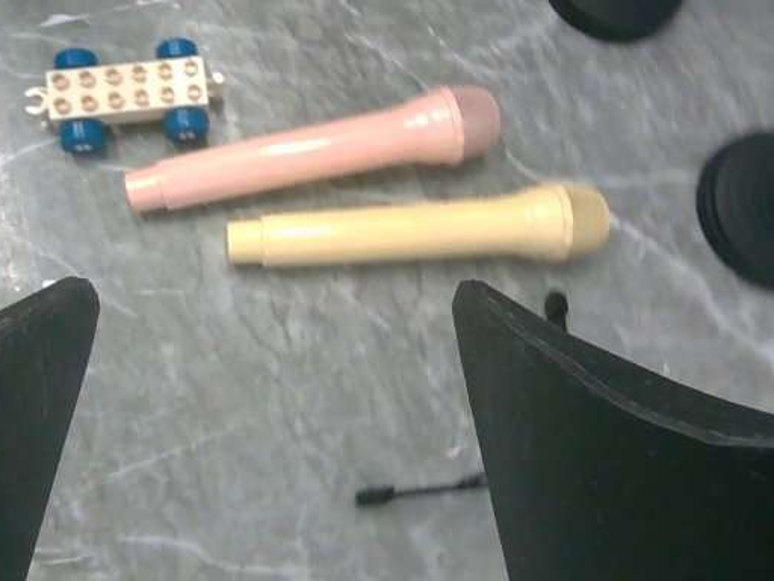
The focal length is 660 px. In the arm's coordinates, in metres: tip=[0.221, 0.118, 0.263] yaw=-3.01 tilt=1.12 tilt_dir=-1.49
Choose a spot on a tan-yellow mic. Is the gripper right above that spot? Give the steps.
Tan-yellow mic: pixel (543, 224)
Spot straight below the gripper: (246, 349)
Offset right in the image: about 0.175 m
Offset up in the image: about 0.073 m
Image right, in the arm's axes = (cos(yaw), sin(yaw)) = (cos(-3.01), sin(-3.01)) = (-0.991, -0.131)
Image up, in the arm's axes = (-sin(yaw), cos(yaw)) = (0.131, -0.991)
Move = offset right * image right + offset up * image up = 0.175 * (-0.991, -0.131) + 0.073 * (0.131, -0.991) = (-0.164, -0.095) m
New position = tip + move = (0.221, 0.118) + (-0.164, -0.095) = (0.057, 0.023) m
Distance to move = sqrt((-0.164)^2 + (-0.095)^2) = 0.190 m
Lined up (within 0.02 m)? 0.190 >= 0.02, so no
